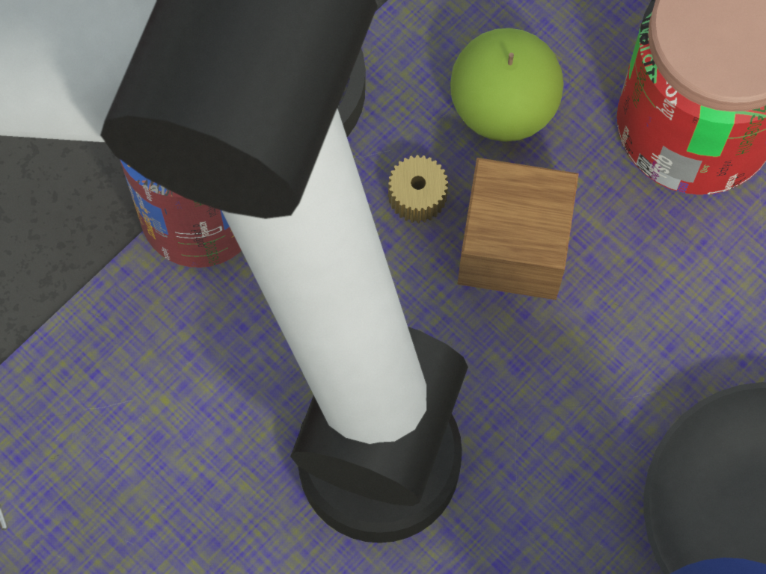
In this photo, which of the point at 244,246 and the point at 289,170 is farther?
the point at 244,246

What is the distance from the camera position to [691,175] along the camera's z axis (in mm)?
1049

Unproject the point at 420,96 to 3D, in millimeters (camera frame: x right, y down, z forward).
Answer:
(20, -105, 1098)

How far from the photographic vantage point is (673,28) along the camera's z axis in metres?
0.975

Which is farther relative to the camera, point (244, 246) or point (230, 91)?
point (244, 246)

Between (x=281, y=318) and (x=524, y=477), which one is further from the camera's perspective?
(x=524, y=477)

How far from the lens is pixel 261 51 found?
0.573 metres

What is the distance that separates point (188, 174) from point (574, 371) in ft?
1.580

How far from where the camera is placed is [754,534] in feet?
3.341

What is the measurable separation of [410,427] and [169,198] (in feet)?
0.560

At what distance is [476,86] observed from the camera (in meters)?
1.046

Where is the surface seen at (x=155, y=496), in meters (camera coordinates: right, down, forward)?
(-0.117, 0.108, 1.027)

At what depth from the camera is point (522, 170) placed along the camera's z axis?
102.7 centimetres

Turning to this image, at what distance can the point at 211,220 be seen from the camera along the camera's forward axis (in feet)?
3.271

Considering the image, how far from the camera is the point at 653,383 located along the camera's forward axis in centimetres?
104.7

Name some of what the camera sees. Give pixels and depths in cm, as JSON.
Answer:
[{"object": "gear", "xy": [415, 179], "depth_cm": 106.7}]

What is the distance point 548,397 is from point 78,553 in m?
0.256

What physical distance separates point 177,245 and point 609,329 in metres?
0.231
